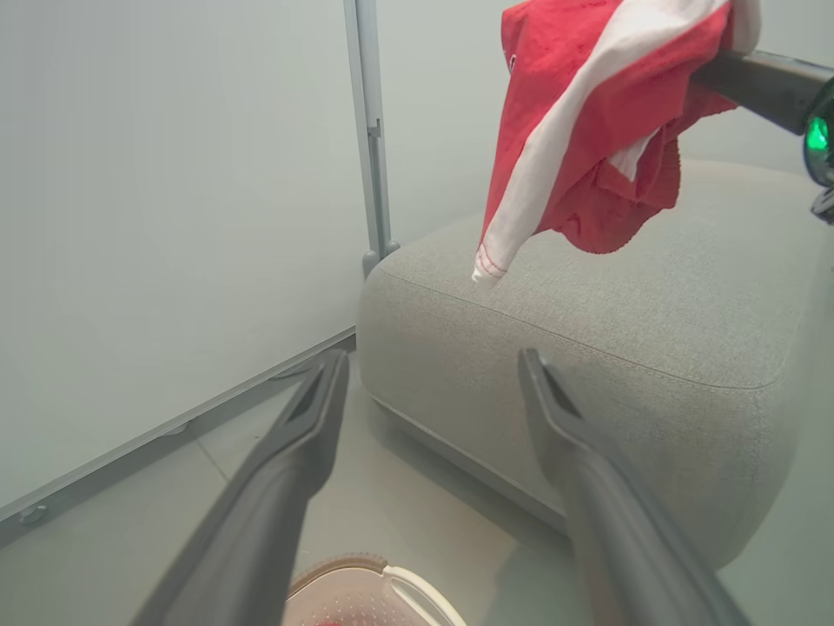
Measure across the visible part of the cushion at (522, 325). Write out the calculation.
Actual span ~ 51.6 cm
Opposite edges: (360, 294), (804, 380)
Span in pixels = sqrt((804 - 360)**2 + (380 - 294)**2) = 452 px
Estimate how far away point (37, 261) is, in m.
0.500
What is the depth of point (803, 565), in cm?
51.3
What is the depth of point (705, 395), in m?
0.357
